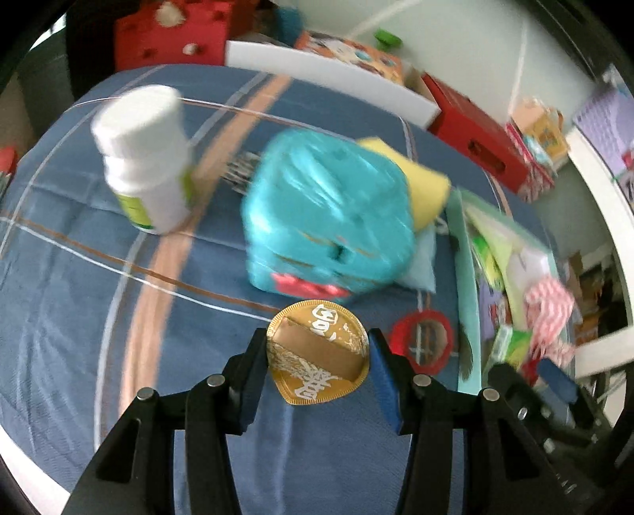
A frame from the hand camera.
**Question:** Measure how much further back the spot at pixel (264,444) is relative to the spot at pixel (390,399).
**Answer:** 4.6cm.

**Question:** Which is nearer in depth, the gold packet at (317,353) or the spot at pixel (235,184)?
**Answer:** The gold packet at (317,353).

**Question:** The spot at pixel (443,160) or the teal box at (325,214), which one's closer?
**Answer:** The teal box at (325,214).

**Question:** From the camera's point of view, is the spot at pixel (278,99) or the spot at pixel (308,412) farther away?
**Answer:** The spot at pixel (278,99).

**Question:** Along the viewing direction, how far away is the spot at pixel (188,210)?
**Answer:** 15.8cm.

